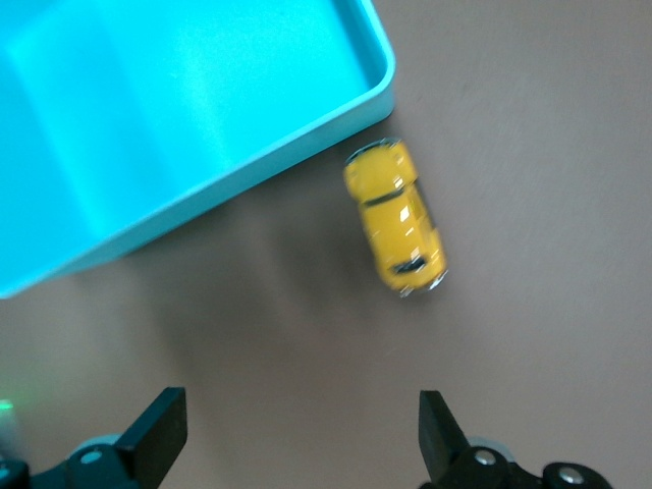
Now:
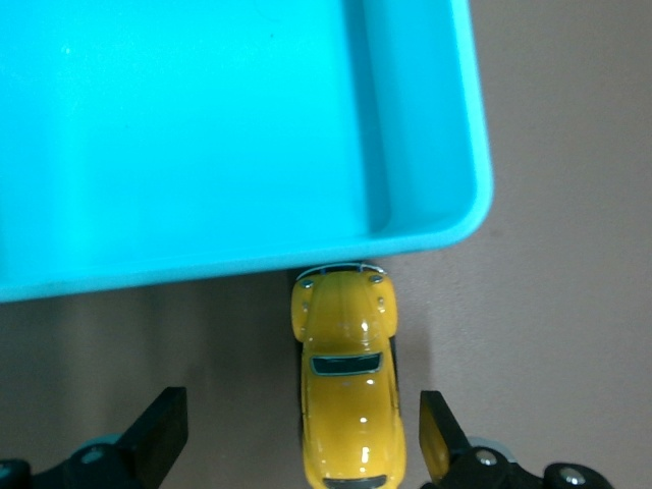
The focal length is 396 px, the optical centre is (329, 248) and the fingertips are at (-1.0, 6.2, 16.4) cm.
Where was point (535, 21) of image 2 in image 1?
out of view
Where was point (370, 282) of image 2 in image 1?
[388, 148]
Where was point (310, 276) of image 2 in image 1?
[353, 158]
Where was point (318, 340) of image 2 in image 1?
[365, 192]
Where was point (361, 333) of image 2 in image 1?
[390, 179]
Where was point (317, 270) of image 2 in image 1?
[357, 153]
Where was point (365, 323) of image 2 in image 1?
[391, 173]
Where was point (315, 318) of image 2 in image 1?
[360, 180]
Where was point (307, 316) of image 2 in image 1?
[356, 180]
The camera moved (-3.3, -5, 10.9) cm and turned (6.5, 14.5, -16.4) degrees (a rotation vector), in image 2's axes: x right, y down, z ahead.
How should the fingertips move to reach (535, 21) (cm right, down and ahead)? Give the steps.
In image 1: out of view, so can't triangulate
Depth by eye ≈ 18.1 cm
Right of the camera ≈ 9.5 cm
Down from the camera ≈ -10.5 cm
Offset = (right, down, depth) - fingertips = (9.5, -10.5, 18.1) - (-1.0, 6.2, 16.4) = (10.5, -16.7, 1.7) cm
Between the fingers? no
